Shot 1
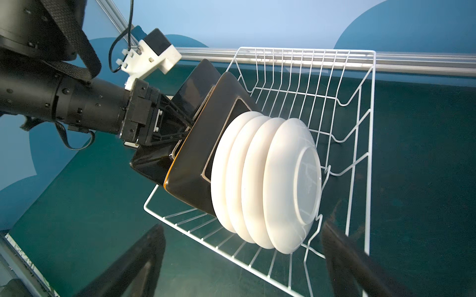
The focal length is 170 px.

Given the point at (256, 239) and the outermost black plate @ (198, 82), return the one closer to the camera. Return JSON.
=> {"value": "point at (256, 239)"}
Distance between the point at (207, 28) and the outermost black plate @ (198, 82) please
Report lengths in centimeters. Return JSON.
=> {"value_cm": 36.8}
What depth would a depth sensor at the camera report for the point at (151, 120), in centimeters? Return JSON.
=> {"value_cm": 21.9}
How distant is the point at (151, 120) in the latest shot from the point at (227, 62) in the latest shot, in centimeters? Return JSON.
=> {"value_cm": 40.1}
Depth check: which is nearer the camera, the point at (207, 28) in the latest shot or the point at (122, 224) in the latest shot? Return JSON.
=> {"value": "point at (122, 224) in the latest shot"}
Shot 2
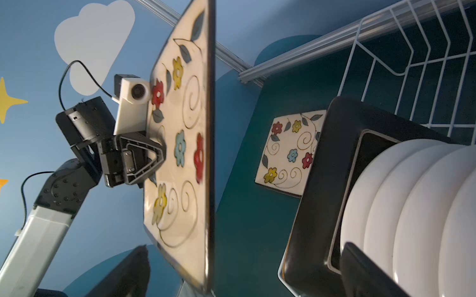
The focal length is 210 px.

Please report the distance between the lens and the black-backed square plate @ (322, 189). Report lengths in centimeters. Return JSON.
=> {"value_cm": 22.2}
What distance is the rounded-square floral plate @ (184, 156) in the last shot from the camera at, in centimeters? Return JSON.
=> {"value_cm": 19.9}
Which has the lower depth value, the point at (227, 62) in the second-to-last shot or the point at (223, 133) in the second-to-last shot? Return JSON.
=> {"value": "point at (223, 133) in the second-to-last shot"}
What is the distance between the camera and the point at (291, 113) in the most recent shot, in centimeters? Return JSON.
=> {"value_cm": 64.6}
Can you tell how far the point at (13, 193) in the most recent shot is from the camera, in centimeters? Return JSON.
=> {"value_cm": 60.6}
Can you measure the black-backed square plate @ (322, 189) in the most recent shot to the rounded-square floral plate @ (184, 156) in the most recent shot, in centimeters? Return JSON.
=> {"value_cm": 14.3}
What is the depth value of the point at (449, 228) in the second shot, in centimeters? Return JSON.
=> {"value_cm": 15.0}
